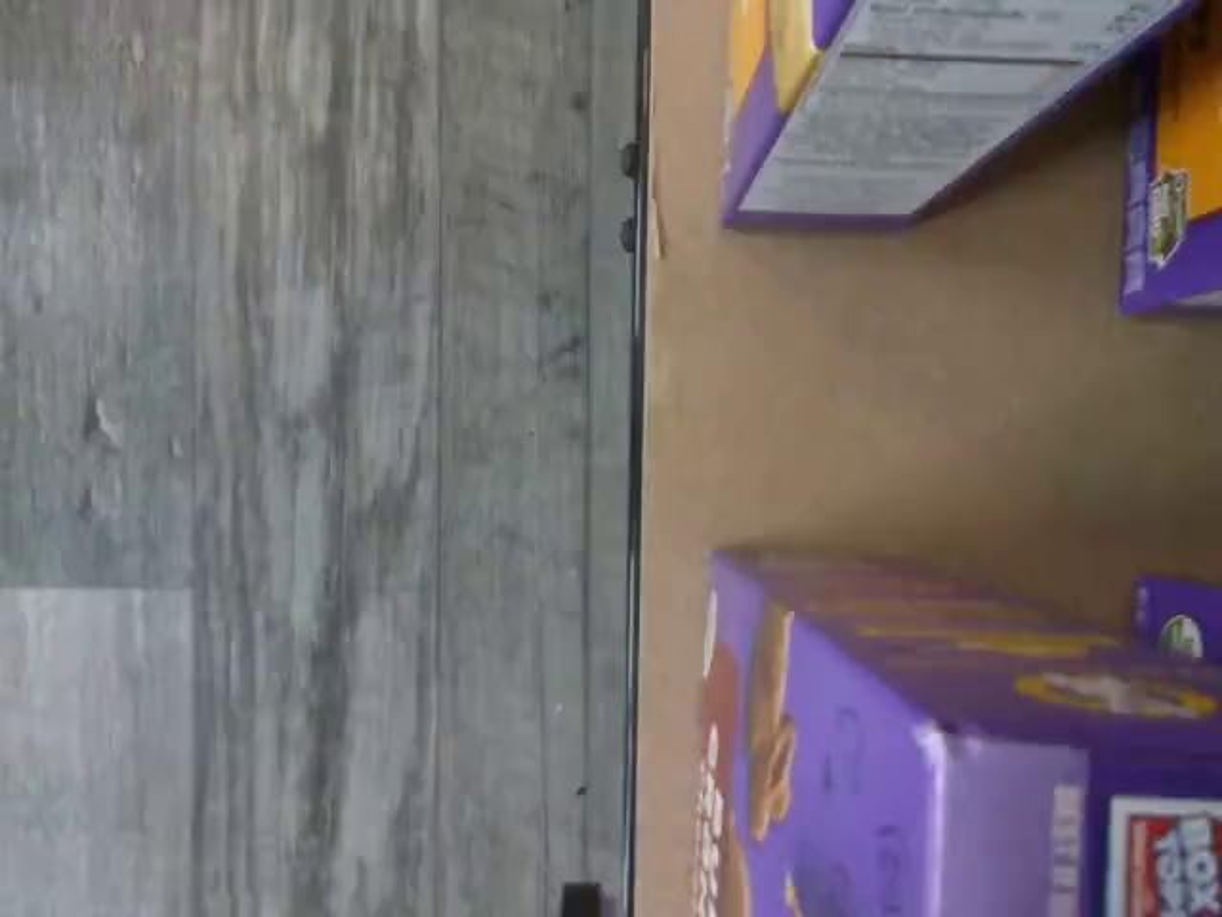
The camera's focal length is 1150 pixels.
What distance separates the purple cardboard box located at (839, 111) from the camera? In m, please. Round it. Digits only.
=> 0.20
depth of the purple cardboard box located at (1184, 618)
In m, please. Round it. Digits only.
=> 0.27
